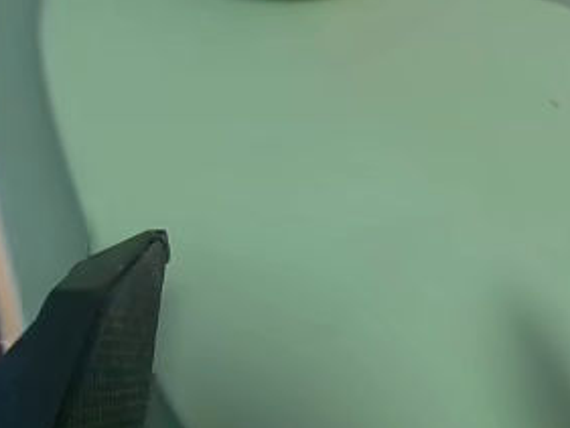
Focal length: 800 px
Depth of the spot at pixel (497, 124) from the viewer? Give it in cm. Seen from the camera, the spot at pixel (497, 124) lies at a depth of 21.6 cm.
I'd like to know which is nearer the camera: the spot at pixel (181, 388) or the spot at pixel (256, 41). Comparing the spot at pixel (181, 388) with the spot at pixel (256, 41), the nearer to the camera is the spot at pixel (181, 388).
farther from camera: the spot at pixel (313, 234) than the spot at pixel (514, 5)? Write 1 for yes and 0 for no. 0
